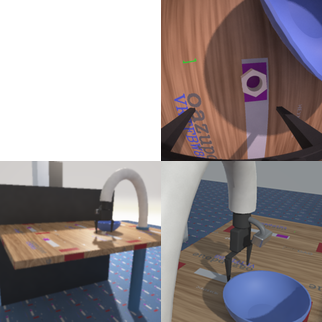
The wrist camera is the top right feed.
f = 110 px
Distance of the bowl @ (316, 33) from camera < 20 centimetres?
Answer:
yep
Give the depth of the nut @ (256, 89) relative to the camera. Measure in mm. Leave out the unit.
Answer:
116
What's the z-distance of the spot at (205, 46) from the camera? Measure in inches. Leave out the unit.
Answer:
4.4
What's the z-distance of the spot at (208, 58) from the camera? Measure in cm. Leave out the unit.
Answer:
11.4
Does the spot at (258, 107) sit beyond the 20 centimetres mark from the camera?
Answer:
nope
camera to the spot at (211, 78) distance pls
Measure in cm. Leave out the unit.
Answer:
12.0
